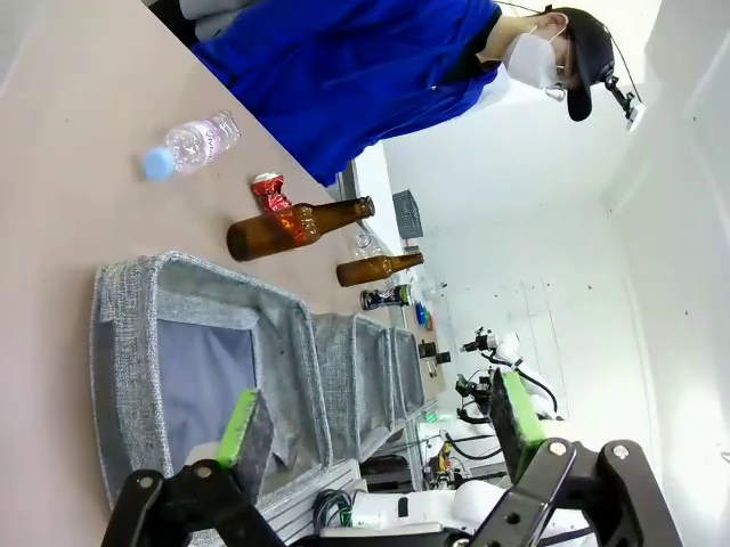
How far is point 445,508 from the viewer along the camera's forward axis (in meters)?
0.914

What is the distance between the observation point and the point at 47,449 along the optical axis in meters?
0.211

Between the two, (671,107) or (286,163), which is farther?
(671,107)

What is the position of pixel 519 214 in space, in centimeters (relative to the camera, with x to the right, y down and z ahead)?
(146.3, -61.3, 371.2)

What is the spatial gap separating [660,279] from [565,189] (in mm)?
1181

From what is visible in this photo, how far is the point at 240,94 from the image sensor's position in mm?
736

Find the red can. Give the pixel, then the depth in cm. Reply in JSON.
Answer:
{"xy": [270, 192], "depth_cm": 59.4}

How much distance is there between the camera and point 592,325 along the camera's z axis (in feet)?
10.706

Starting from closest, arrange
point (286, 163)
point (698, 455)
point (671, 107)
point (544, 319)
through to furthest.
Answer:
point (286, 163) < point (671, 107) < point (698, 455) < point (544, 319)

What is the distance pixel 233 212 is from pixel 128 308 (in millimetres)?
293

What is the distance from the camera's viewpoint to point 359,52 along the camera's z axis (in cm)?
69.2

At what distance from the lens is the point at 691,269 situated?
6.873ft

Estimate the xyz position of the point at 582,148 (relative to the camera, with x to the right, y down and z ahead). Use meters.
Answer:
(1.676, -1.010, 2.789)

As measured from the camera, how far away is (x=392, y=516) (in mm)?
935

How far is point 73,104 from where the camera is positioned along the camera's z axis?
281mm

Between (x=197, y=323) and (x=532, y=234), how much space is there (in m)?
3.688

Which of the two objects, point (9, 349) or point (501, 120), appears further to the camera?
point (501, 120)

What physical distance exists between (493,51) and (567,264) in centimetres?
315.6
